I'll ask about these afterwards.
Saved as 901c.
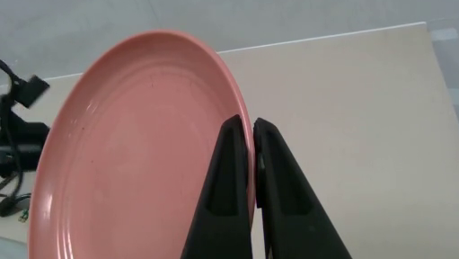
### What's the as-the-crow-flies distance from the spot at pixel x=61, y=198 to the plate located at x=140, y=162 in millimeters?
62 mm.

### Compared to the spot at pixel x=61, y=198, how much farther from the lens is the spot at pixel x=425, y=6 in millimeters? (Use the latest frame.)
412 mm.

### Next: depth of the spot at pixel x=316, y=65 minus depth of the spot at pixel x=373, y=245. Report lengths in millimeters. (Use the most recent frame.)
306 mm.

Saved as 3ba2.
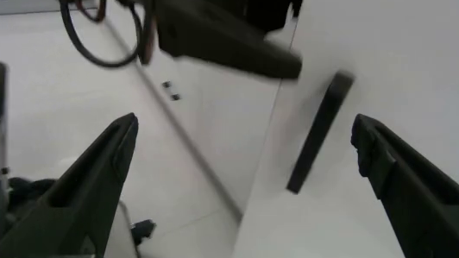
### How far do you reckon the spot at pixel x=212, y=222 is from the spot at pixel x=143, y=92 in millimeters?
696 mm.

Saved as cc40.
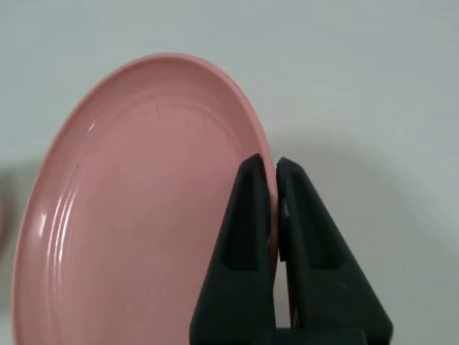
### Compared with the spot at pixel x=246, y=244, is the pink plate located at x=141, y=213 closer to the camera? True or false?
False.

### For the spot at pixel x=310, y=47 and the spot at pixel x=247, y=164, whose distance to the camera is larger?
The spot at pixel x=310, y=47.

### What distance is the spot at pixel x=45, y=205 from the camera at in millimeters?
185 mm.

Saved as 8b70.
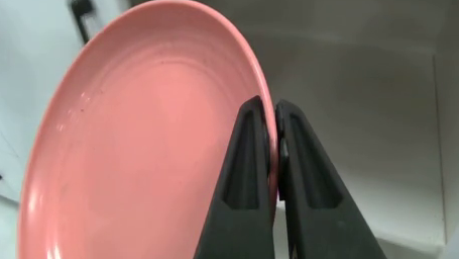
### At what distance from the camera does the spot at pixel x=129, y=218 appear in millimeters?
164 mm.

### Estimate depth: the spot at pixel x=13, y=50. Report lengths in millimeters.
436 mm.

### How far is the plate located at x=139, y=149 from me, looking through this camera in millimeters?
168 mm.

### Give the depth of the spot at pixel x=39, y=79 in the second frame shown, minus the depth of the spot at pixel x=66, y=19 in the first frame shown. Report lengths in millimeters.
413 mm.

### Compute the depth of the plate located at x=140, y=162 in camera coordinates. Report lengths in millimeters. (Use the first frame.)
161 mm.

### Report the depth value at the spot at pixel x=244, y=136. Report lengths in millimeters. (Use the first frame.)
108 mm.

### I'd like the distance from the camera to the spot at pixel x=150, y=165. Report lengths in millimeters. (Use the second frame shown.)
971 mm.

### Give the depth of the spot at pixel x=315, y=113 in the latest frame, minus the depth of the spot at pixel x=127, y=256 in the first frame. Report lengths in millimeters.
407 mm.

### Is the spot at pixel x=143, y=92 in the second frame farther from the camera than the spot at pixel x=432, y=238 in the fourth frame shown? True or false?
True.

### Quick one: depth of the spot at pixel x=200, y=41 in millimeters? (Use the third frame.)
366 mm.

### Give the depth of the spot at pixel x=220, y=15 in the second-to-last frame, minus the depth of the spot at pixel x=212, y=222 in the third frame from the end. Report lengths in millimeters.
-444 mm.

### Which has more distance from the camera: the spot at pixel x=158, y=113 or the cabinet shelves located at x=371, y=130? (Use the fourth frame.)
The cabinet shelves located at x=371, y=130.

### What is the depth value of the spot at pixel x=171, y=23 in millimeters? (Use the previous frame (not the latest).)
401 mm.

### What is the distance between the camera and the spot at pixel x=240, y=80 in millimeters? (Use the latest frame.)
133 mm.

